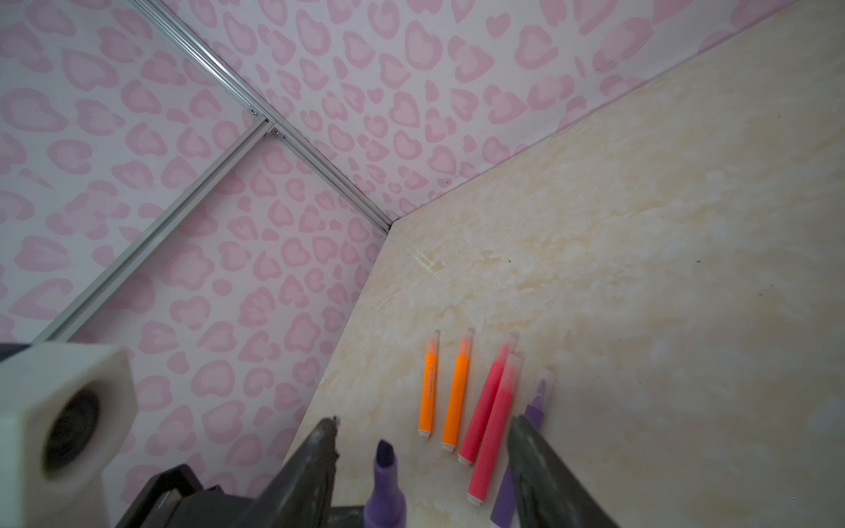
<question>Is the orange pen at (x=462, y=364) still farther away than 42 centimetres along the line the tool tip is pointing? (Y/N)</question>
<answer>N</answer>
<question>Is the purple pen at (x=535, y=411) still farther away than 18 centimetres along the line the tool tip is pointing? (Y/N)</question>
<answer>N</answer>
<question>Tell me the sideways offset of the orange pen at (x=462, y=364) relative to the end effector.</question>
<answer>Right: 5.5 centimetres</answer>
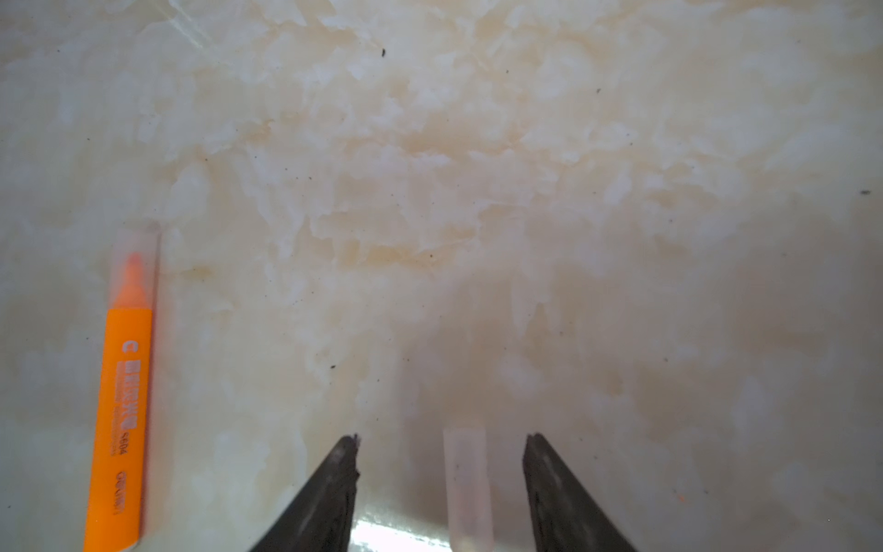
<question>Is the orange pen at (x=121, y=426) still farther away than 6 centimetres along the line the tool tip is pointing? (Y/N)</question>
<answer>N</answer>
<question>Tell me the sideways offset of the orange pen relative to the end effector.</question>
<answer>Left: 13.4 centimetres</answer>
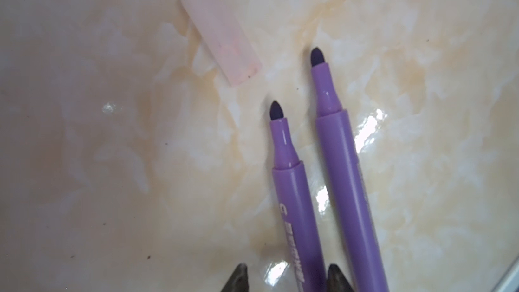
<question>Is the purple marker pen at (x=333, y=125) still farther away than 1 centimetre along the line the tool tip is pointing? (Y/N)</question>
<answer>Y</answer>
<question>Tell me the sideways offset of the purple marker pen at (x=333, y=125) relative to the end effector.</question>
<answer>Right: 2.1 centimetres</answer>
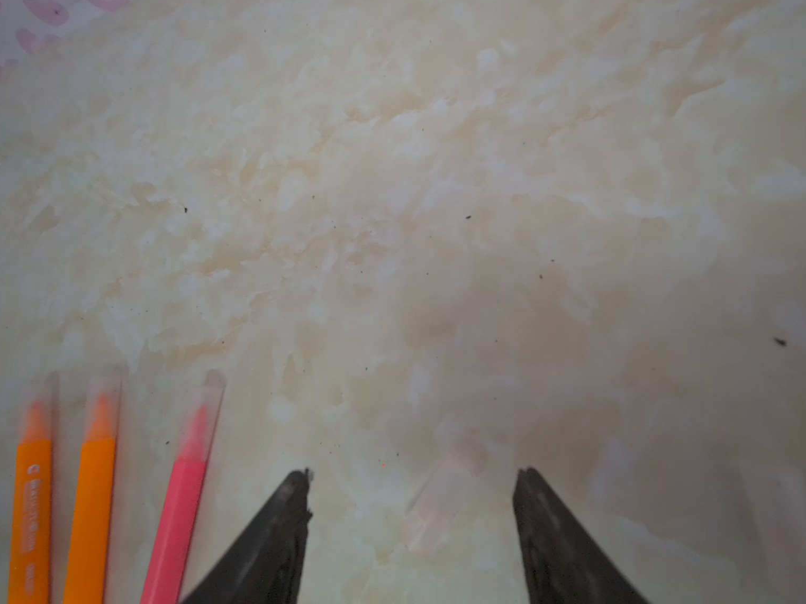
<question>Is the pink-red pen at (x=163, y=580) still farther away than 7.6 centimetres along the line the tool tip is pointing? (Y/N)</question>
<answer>N</answer>
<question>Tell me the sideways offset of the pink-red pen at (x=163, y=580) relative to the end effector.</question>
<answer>Left: 11.7 centimetres</answer>
